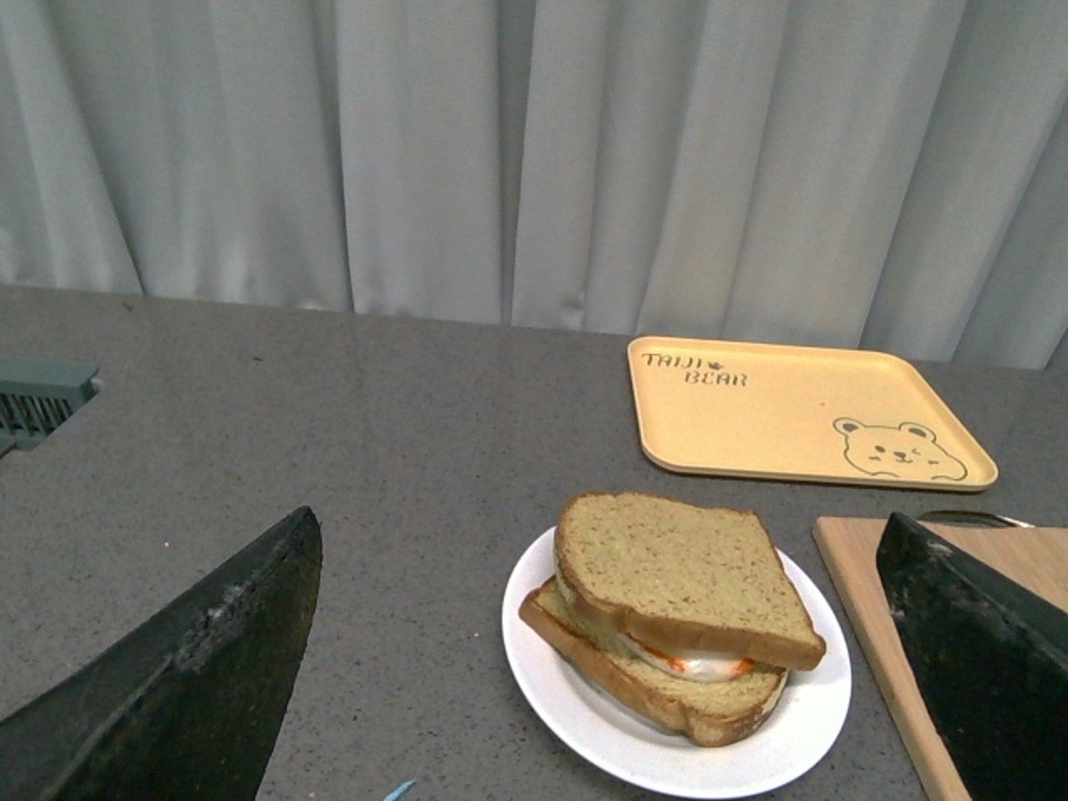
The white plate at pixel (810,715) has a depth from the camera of 34.6 centimeters.
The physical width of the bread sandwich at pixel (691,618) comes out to 14.9 centimeters.
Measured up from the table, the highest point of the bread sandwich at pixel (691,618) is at 7.8 centimeters.
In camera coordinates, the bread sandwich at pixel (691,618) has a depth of 33.6 centimeters.
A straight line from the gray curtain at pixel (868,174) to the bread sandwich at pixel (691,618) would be 50.4 centimeters long.
